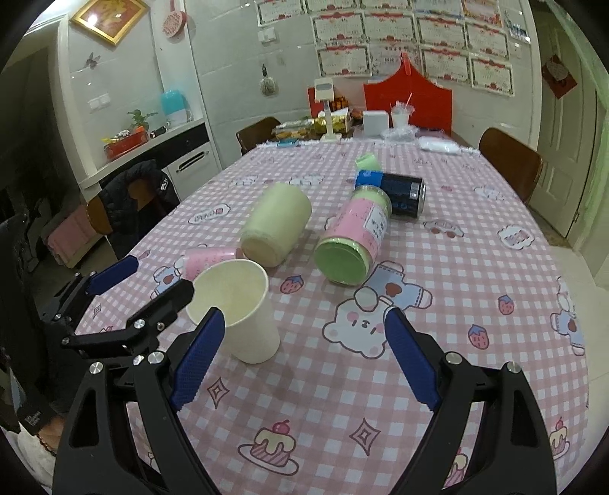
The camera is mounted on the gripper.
Any cup in view? Answer in JSON. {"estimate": true}
